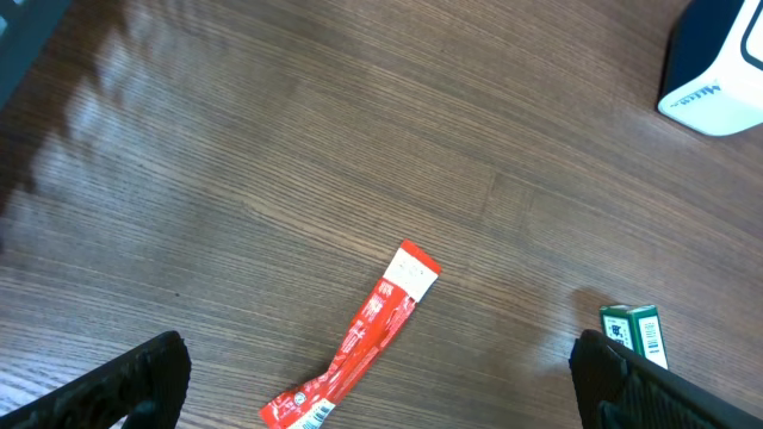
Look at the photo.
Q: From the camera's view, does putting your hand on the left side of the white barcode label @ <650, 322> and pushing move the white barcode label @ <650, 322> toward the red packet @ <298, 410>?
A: no
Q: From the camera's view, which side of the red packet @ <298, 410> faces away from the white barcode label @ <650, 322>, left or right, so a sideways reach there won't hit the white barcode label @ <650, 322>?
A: left
